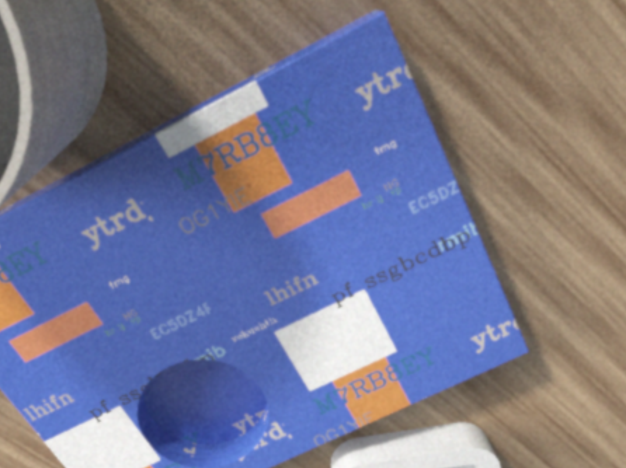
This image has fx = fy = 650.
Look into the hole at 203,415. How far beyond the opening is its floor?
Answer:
1.3cm
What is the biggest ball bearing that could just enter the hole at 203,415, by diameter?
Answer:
4.5cm
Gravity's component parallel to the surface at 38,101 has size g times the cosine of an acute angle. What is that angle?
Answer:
0°
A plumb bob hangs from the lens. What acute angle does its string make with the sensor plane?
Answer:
69°
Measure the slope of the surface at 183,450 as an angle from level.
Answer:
90°
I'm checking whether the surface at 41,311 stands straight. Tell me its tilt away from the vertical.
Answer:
90°
